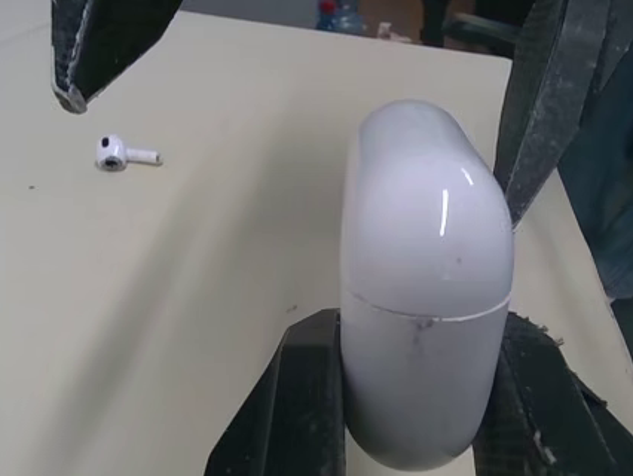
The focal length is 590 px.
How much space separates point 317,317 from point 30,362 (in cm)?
13.7

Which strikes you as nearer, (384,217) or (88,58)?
(384,217)

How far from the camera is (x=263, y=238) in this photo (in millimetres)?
252

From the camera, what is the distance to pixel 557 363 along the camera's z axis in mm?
70

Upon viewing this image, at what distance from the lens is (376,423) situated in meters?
0.072

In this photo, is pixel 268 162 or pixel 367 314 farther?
pixel 268 162

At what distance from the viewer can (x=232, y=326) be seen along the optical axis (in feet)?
0.671

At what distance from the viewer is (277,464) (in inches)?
2.38

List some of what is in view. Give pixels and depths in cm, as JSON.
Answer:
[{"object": "earbud case", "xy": [427, 310], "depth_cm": 6.2}]

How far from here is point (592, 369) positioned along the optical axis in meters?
0.200

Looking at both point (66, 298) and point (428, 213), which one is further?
point (66, 298)

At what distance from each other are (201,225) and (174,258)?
2.6 centimetres

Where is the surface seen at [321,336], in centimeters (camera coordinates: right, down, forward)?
(0.1, 1.3, 7.8)

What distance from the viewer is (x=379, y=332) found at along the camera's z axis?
0.215ft

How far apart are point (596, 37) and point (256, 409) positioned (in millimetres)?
72

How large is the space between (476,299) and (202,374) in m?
0.138

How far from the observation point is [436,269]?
0.204ft

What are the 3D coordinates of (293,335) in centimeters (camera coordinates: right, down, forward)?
(-0.3, 1.3, 7.9)
